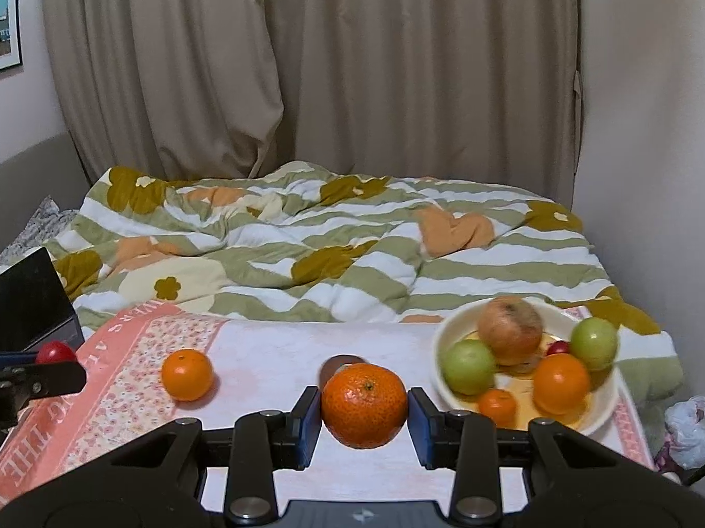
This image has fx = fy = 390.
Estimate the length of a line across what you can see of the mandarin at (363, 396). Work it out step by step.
Actual size ≈ 3.3 cm
Edge pixels: (363, 360), (363, 449)
Size in pixels = 449 - 360 = 89 px
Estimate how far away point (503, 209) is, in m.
1.03
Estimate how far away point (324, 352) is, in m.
0.42
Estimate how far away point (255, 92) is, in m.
1.18
